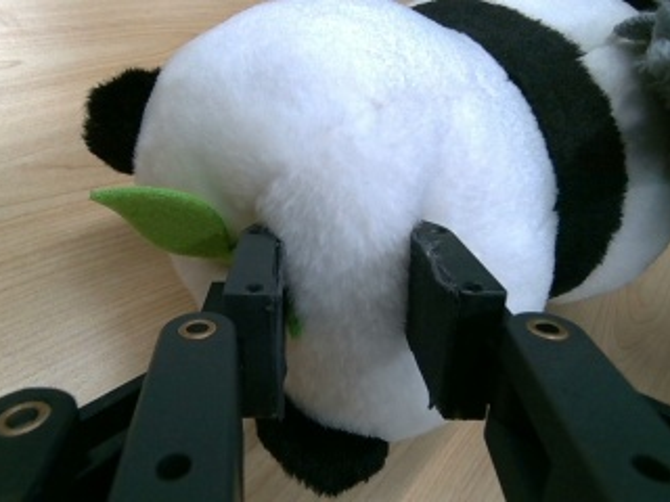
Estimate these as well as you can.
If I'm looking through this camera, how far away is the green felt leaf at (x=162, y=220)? approx. 110 mm
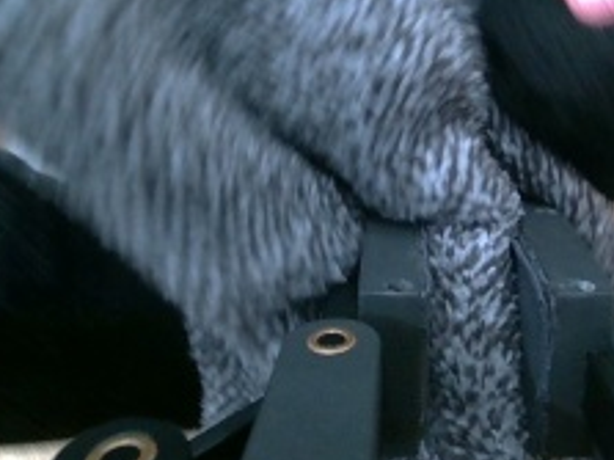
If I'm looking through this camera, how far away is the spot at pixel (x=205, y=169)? approx. 94 mm
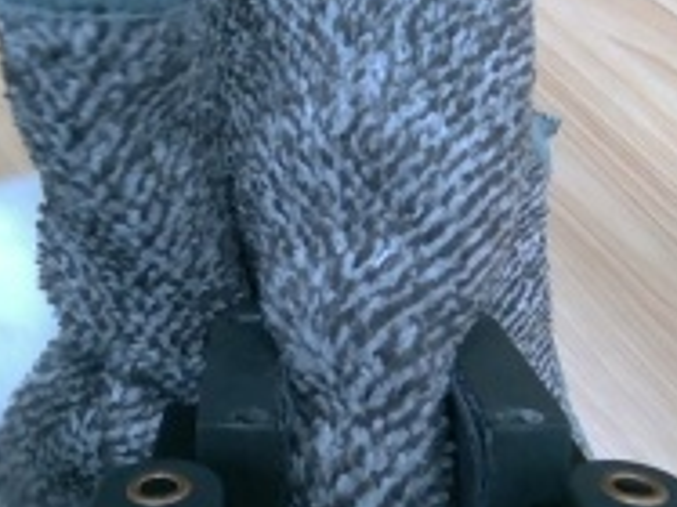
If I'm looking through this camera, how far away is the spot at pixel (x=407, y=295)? approx. 84 mm
